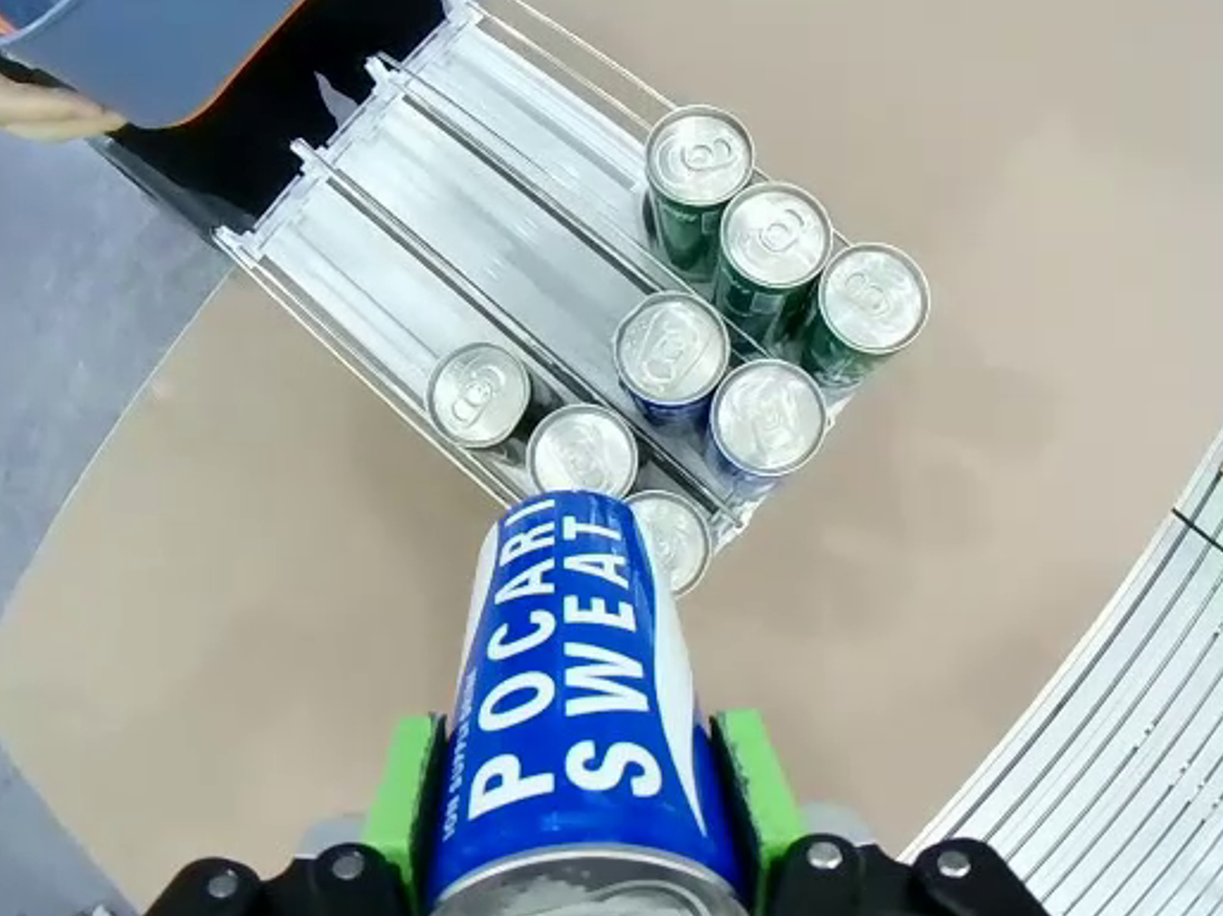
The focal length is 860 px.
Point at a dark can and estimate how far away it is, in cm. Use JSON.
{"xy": [779, 231], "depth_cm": 37.4}
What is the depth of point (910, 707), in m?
0.49
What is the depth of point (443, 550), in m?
0.53
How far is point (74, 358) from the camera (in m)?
1.54
